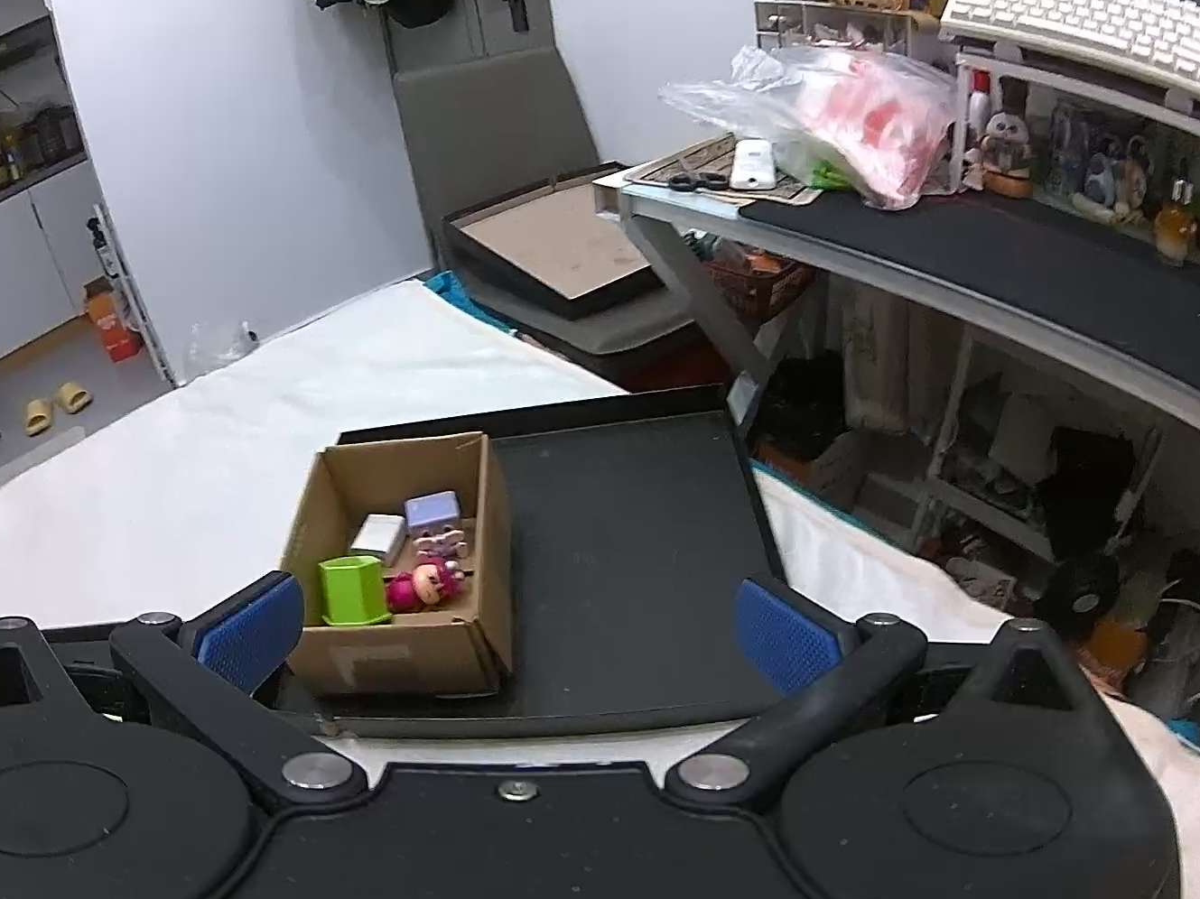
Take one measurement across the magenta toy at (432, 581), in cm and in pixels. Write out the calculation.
Physical span ≈ 6.3 cm
Opposite edges: (387, 604), (458, 569)
Span in pixels = √((458 - 387)² + (604 - 569)²) = 79 px
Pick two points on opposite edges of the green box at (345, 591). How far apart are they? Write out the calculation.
Physical span ≈ 4.7 cm
Opposite edges: (323, 593), (384, 589)
Span in pixels = √((384 - 323)² + (593 - 589)²) = 61 px
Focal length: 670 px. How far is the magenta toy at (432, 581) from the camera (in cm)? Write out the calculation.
Depth = focal length × physical span / span in pixels = 670 × 6.3 / 79 = 53.4 cm
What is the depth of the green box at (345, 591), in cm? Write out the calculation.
Depth = focal length × physical span / span in pixels = 670 × 4.7 / 61 = 51.6 cm
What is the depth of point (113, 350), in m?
2.09
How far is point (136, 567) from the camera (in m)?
0.61
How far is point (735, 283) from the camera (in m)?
0.82
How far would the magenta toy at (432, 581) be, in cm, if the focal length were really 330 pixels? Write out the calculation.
Depth = focal length × physical span / span in pixels = 330 × 6.3 / 79 = 26.3 cm
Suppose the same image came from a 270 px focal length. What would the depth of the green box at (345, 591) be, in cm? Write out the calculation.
Depth = focal length × physical span / span in pixels = 270 × 4.7 / 61 = 20.8 cm
